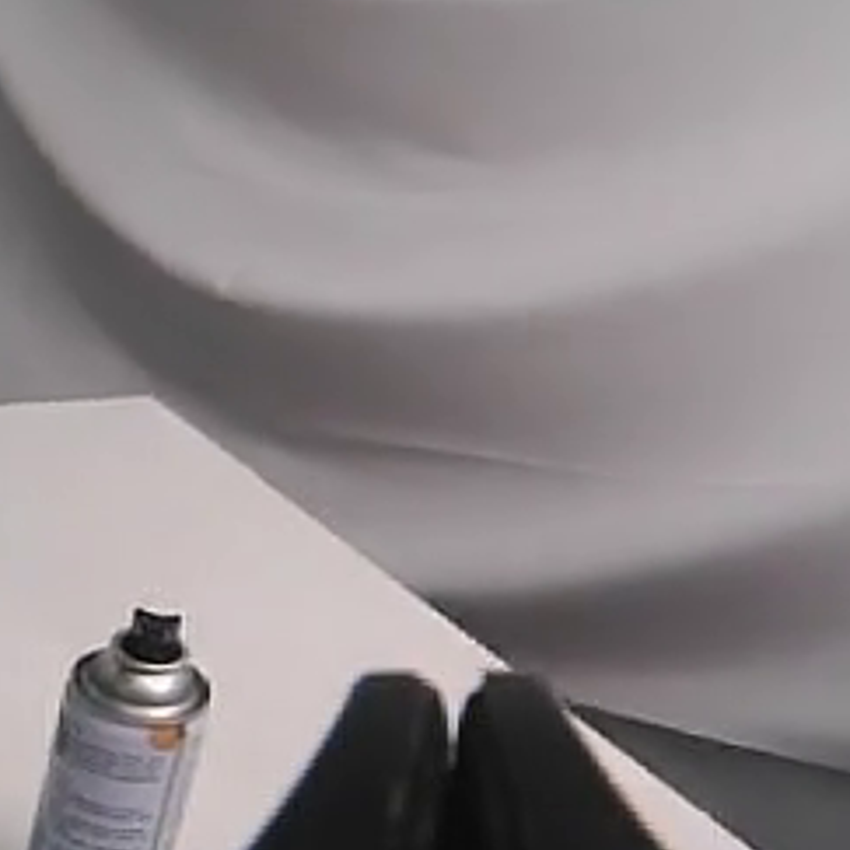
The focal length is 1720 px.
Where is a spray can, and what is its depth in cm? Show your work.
Location: (131, 722)
Opposite edges: (46, 786), (179, 817)
Size in the image = √((179 - 46)² + (817 - 786)²) = 137 px
Real size ≈ 5.7 cm
Depth = focal length × real size / size in the image = 1720 × 5.7 / 137 = 71.6 cm
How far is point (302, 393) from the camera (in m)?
1.575
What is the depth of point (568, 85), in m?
1.322
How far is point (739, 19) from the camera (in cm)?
120.7
